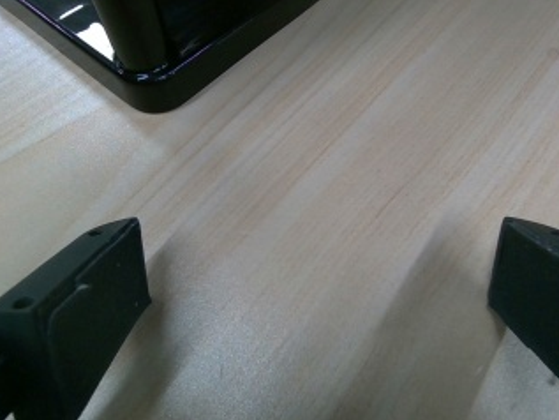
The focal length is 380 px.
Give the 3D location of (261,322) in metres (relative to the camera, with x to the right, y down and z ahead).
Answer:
(-0.004, 0.028, 0.096)

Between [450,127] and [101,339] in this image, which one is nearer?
[101,339]

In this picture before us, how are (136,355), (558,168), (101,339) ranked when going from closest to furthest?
(101,339), (136,355), (558,168)

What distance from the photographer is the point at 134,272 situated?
0.082 m

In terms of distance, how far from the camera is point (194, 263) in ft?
0.338

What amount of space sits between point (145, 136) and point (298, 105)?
0.168ft

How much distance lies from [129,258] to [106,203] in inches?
1.50

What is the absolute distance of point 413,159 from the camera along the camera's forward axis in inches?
4.68

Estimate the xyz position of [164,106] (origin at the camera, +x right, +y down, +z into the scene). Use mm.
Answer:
(-37, -34, 125)

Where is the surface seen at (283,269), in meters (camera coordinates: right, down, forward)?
(0.001, 0.016, 0.103)

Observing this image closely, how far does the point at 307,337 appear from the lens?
0.095m

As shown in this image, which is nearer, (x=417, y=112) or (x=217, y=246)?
(x=217, y=246)

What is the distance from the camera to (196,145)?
12.1 cm

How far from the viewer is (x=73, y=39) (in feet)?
0.419

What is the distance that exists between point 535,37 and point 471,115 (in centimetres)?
5.1

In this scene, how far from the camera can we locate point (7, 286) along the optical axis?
0.100 m

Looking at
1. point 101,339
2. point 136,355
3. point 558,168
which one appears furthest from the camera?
point 558,168

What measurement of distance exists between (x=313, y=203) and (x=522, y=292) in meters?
0.056

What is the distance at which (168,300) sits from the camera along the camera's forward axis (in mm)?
98

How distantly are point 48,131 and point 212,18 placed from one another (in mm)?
66

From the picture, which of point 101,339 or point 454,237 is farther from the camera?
point 454,237

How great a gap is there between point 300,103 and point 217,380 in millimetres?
88

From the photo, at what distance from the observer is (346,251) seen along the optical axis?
4.14 inches
